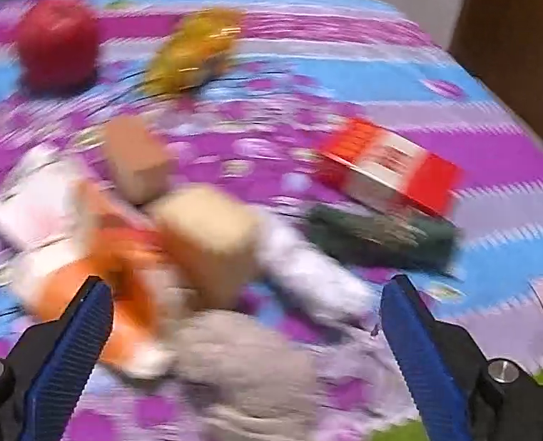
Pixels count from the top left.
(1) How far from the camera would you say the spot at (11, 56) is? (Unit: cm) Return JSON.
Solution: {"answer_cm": 34.9}
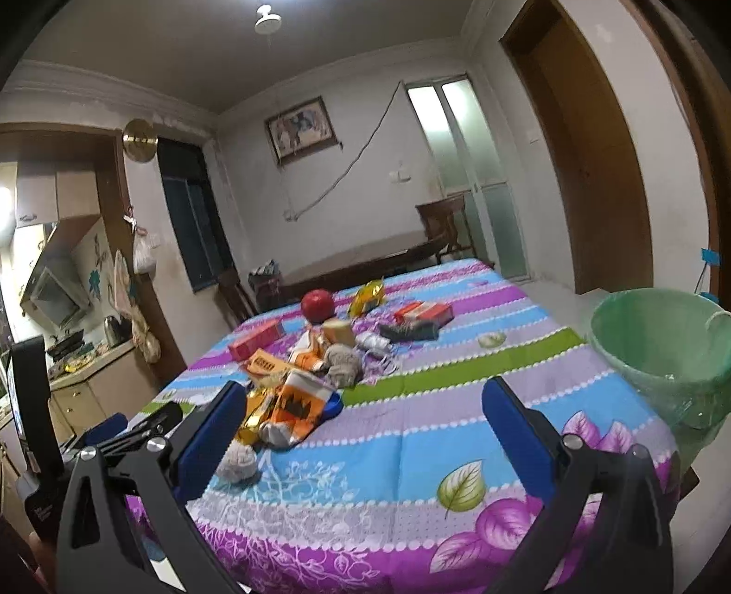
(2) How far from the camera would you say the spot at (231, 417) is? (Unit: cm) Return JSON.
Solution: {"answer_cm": 9.1}
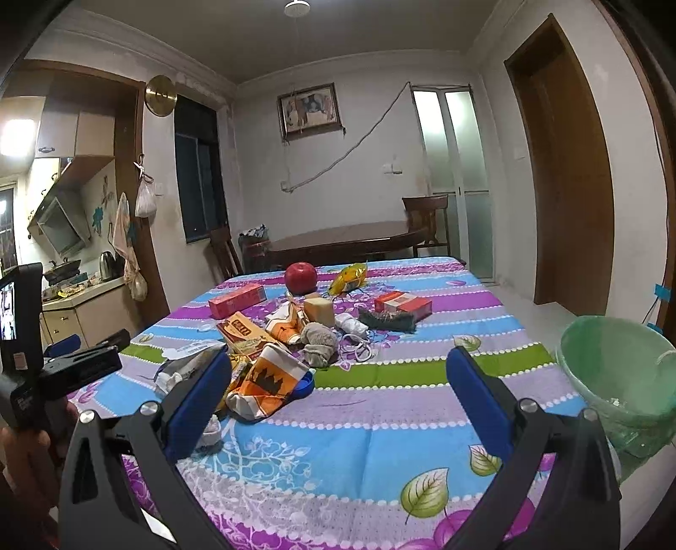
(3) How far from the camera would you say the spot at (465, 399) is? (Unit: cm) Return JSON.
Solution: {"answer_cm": 8.7}
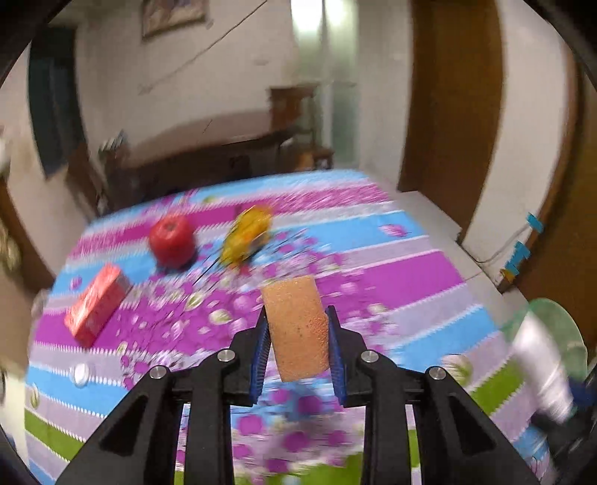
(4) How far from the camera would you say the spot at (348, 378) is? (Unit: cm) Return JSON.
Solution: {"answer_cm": 6.9}
